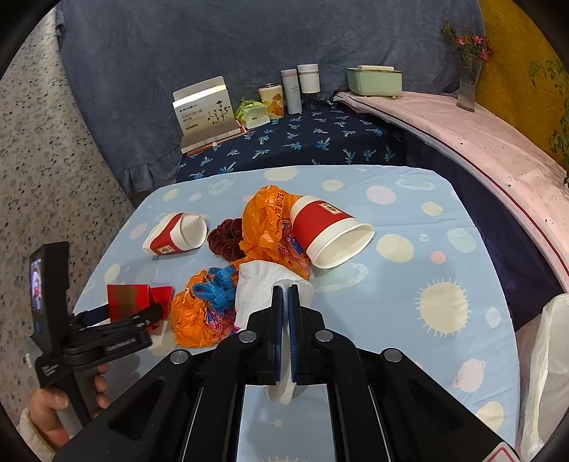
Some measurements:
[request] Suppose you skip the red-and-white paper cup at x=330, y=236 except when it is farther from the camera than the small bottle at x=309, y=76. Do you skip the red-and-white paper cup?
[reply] yes
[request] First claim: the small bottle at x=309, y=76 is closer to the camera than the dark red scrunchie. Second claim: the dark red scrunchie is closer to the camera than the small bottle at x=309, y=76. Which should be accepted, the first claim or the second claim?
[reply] the second claim
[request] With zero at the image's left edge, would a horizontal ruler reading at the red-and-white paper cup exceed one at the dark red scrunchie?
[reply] yes
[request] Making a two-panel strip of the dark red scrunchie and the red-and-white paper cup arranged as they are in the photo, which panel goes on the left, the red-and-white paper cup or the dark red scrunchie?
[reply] the dark red scrunchie
